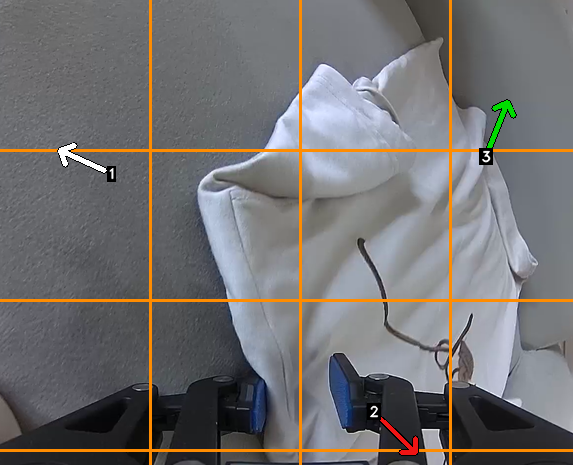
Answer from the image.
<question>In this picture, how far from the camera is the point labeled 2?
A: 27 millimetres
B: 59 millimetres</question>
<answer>B</answer>
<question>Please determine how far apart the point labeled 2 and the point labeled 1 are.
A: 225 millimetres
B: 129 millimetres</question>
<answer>B</answer>
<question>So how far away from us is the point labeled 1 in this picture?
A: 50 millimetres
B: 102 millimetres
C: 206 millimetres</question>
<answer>B</answer>
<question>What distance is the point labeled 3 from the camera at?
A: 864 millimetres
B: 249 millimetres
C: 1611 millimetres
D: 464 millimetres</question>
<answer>D</answer>
